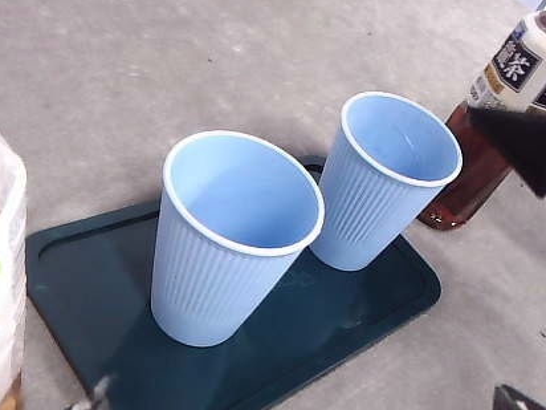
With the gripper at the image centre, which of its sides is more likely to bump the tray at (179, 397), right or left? left
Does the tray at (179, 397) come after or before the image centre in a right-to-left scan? after
